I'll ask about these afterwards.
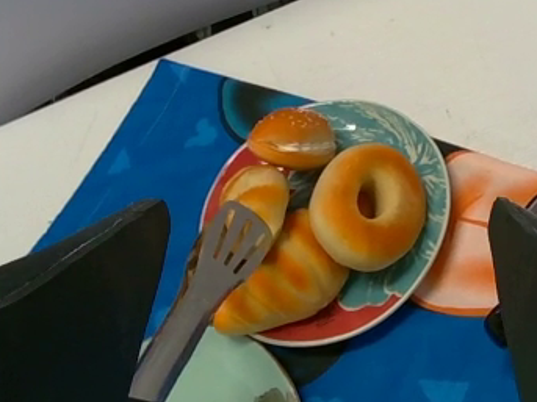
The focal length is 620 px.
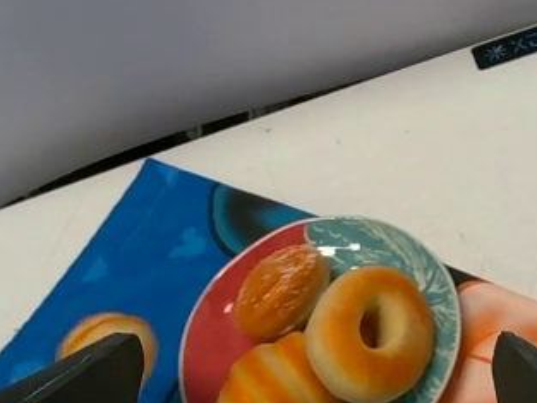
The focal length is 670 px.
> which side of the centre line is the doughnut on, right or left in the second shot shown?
Right
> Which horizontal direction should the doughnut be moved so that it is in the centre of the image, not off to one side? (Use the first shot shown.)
Left
